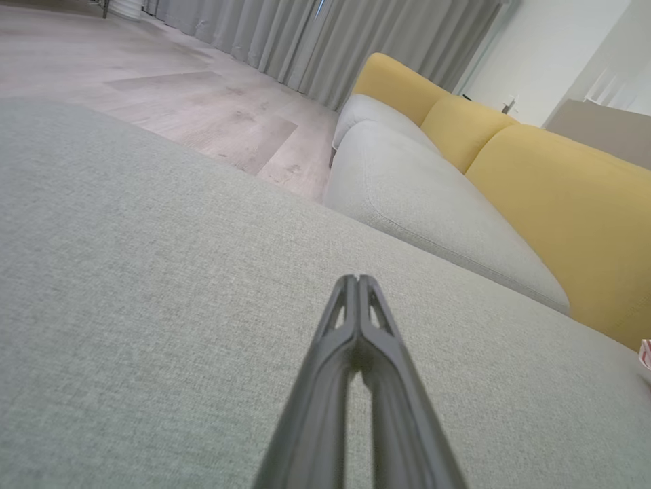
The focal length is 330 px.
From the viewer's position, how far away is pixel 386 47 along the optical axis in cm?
323.1

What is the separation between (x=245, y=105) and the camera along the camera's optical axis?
2126 millimetres

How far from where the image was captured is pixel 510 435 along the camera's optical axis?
20.8 centimetres

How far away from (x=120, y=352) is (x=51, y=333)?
0.098 ft

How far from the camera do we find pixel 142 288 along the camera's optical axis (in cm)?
19.1

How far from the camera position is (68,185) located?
242 mm

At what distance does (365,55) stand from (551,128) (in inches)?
86.84

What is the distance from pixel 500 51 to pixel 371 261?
310.1 centimetres

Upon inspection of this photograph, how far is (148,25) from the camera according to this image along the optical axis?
9.167ft

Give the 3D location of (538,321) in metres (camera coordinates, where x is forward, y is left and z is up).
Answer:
(0.388, -0.266, -0.096)

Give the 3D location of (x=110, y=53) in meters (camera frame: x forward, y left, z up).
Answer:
(1.769, 1.092, 0.967)

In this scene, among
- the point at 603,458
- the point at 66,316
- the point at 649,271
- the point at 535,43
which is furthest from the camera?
the point at 535,43

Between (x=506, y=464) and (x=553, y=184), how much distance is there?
106.4 cm

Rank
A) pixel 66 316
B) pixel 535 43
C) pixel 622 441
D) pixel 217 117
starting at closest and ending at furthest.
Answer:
pixel 66 316
pixel 622 441
pixel 217 117
pixel 535 43

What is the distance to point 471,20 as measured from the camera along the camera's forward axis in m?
3.066

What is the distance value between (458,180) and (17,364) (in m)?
1.207

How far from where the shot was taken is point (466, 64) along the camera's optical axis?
10.640 ft

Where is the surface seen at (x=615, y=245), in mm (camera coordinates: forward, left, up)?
(707, -676, -1)

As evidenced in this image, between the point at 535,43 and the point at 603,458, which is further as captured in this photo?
the point at 535,43

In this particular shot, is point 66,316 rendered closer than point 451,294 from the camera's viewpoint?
Yes

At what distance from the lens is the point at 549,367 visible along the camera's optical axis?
0.298m

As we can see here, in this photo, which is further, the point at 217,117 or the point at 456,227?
the point at 217,117

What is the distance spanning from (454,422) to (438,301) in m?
0.132
